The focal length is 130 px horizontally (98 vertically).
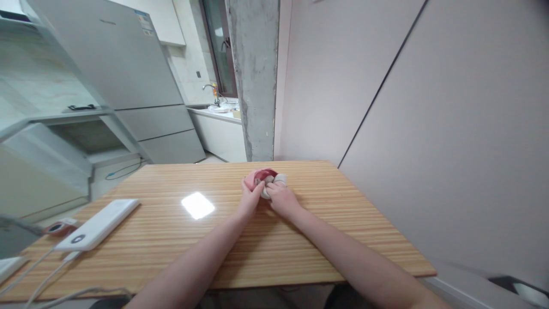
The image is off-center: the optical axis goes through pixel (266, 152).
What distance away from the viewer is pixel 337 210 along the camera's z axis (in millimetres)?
385

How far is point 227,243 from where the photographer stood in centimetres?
26.9

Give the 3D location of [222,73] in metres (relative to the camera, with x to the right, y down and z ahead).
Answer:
(-0.598, -1.427, 1.804)

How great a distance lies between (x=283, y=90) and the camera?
2.023 ft

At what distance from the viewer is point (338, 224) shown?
0.348m

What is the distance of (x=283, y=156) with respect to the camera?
0.806 meters

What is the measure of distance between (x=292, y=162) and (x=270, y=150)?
0.236m

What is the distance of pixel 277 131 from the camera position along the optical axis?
748mm

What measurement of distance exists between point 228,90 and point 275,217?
216.3 centimetres

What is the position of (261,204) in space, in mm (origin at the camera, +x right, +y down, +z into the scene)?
(-15, 207, 402)

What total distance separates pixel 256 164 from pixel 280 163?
11.3cm

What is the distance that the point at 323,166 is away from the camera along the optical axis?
592 millimetres

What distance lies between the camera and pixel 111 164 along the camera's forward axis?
187.8 centimetres

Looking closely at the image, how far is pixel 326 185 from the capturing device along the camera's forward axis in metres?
0.490

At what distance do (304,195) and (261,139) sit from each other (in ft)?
1.701

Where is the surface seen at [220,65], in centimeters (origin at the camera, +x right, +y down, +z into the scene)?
(-59.4, -151.5, 173.3)
